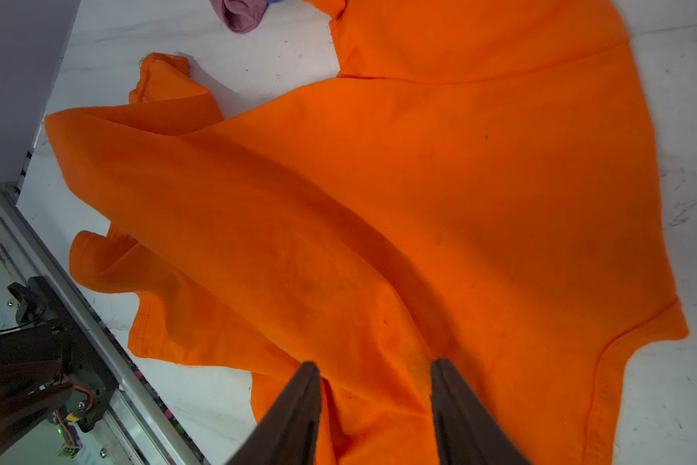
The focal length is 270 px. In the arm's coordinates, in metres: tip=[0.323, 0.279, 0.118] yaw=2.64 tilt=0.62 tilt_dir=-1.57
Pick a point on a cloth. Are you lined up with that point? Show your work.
Cloth: pixel (421, 213)
Where the gripper would land if lowered straight down: (414, 317)
Offset right in the picture: about 0.002 m
Offset up in the picture: about 0.064 m
Picture right, in the arm's axes = (cos(yaw), sin(yaw)) = (cos(2.64), sin(2.64)) = (-0.877, 0.481)
Picture up, in the arm's axes = (-sin(yaw), cos(yaw)) = (-0.481, -0.877)
Move = offset right * picture right + offset up * picture up = 0.002 * (-0.877, 0.481) + 0.064 * (-0.481, -0.877) = (-0.033, -0.055) m
Target = tip + move = (0.323, 0.279) + (-0.033, -0.055) = (0.290, 0.224) m
Distance to move = sqrt((-0.033)^2 + (-0.055)^2) = 0.064 m
Lined up (within 0.02 m)? 0.064 >= 0.02, so no
